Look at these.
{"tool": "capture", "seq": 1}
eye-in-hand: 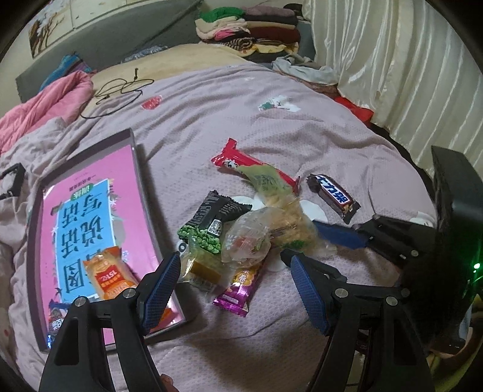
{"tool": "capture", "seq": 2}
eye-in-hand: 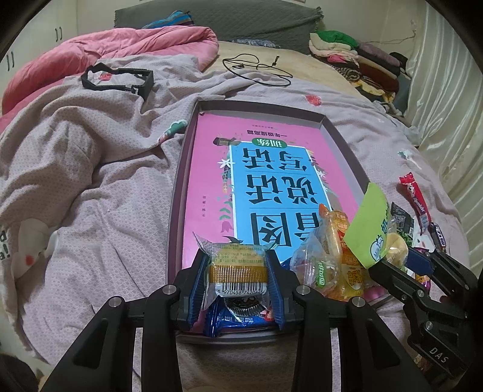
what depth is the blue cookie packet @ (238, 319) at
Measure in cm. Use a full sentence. The distance from the camera to the blue cookie packet @ (238, 319) is 10.6 cm.
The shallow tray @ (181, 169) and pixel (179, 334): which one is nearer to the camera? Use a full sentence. Checking the shallow tray @ (181, 169) against pixel (179, 334), the one with less depth is pixel (179, 334).
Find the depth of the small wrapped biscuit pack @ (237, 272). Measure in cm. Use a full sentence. From the lens, the small wrapped biscuit pack @ (237, 272) is about 9.9 cm away.
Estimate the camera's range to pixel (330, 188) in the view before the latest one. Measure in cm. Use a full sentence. Pixel (330, 188) in the view before the latest one lies at roughly 21.4 cm from the camera.
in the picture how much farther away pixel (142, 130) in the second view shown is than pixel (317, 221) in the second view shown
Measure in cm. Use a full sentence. Pixel (142, 130) in the second view shown sits deeper in the scene than pixel (317, 221) in the second view shown, by 4.0 cm.
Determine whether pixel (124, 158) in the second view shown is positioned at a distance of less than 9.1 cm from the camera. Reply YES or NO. NO.
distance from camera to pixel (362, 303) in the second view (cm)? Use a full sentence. The depth of pixel (362, 303) in the second view is 6.0 cm.
